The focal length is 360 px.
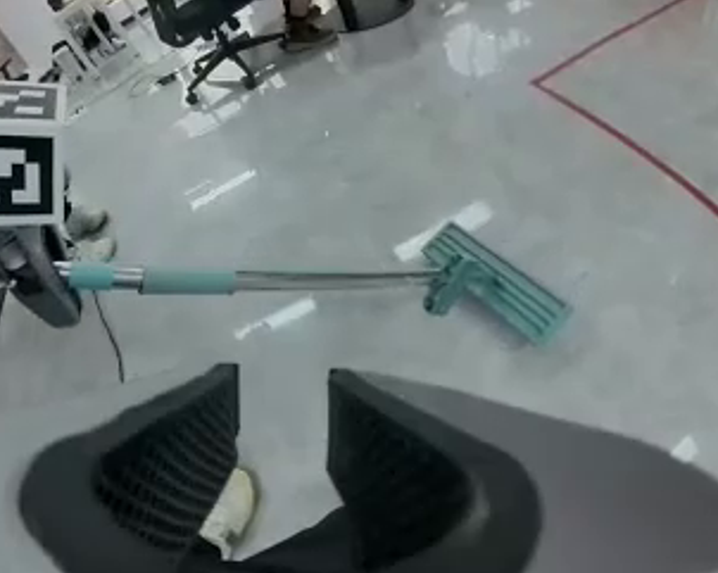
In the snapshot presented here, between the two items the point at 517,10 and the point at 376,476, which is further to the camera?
the point at 517,10

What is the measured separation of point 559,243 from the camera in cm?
81.7

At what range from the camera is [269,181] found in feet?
3.644

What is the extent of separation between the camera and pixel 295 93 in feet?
4.324

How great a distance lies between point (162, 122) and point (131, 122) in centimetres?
30.4

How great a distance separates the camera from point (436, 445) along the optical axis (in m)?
0.077

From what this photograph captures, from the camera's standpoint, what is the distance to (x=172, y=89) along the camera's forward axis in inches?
65.21

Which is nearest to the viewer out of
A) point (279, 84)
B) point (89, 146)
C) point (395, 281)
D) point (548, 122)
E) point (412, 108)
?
point (395, 281)

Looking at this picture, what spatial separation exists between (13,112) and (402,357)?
0.755 m

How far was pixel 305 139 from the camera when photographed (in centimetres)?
116.8

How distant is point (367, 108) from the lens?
3.854ft

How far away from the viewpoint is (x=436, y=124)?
106.6 centimetres

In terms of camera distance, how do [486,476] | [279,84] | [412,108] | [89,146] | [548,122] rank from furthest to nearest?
[89,146], [279,84], [412,108], [548,122], [486,476]

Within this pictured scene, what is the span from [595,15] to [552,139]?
860 millimetres

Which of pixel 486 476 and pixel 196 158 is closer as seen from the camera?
pixel 486 476

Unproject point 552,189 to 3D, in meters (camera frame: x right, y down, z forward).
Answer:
(0.505, -0.228, 0.880)

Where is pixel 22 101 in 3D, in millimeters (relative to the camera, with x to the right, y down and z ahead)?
(-205, -106, 139)

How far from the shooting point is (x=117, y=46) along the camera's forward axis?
8.122 ft

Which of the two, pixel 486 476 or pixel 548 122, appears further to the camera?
pixel 548 122

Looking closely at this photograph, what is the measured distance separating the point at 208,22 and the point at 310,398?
1.515 metres

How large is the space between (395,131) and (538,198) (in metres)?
0.482

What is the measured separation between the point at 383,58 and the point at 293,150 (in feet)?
1.985

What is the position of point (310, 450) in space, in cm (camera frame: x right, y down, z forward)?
(-8.9, 33.8, 73.0)
